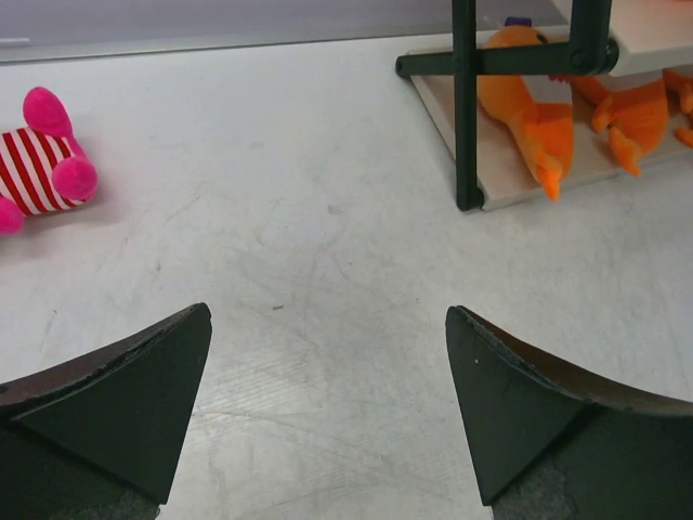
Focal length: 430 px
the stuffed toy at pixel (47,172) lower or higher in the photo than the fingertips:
higher
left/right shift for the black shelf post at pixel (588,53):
right 18.3 centimetres
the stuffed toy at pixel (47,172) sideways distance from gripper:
left 26.0 centimetres
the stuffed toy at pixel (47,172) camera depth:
37.1 centimetres
